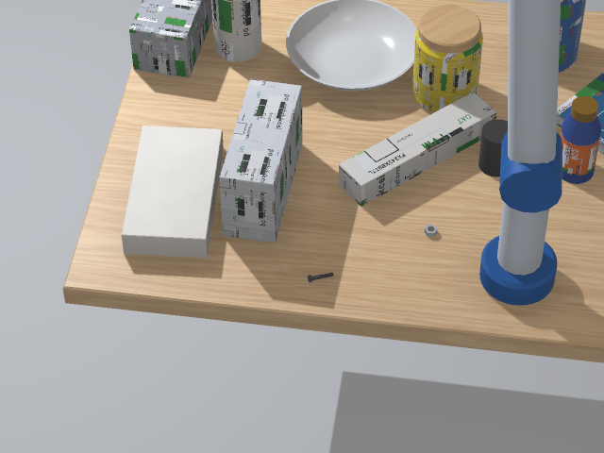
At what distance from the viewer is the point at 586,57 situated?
2166 mm

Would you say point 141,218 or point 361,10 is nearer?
point 141,218

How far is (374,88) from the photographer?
82.65 inches

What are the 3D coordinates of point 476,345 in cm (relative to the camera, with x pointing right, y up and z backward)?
(19.1, -13.1, -189.2)

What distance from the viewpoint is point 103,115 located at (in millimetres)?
2980

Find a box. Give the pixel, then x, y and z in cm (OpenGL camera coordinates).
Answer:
(414, 149), at (13.2, 9.0, -201.0)

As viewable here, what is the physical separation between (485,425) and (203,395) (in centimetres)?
42.2

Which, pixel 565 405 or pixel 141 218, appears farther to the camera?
pixel 565 405

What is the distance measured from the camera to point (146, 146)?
202.2 centimetres

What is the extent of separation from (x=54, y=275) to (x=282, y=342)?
38.9cm

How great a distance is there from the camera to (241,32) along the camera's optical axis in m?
2.121

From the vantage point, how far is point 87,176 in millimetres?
2884

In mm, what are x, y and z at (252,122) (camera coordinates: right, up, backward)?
(-56, 118, -1955)

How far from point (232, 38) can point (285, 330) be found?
66.6 centimetres

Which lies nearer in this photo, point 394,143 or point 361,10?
point 394,143

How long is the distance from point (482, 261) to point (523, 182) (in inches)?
6.51

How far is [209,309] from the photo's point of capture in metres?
1.913

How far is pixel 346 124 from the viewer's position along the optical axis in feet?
6.858
